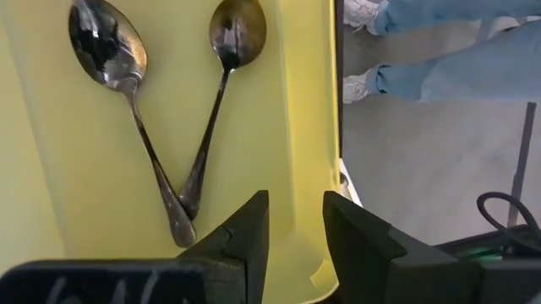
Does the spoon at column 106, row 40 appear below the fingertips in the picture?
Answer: no
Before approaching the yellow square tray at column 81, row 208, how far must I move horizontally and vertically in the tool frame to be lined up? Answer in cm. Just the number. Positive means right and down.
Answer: [-14.4, 4.4]
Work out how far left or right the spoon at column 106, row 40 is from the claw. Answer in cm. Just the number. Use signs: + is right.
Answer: -11.1
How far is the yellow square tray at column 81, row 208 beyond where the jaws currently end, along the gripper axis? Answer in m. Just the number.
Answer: 0.068
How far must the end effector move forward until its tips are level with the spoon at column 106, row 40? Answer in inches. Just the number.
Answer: 3.2
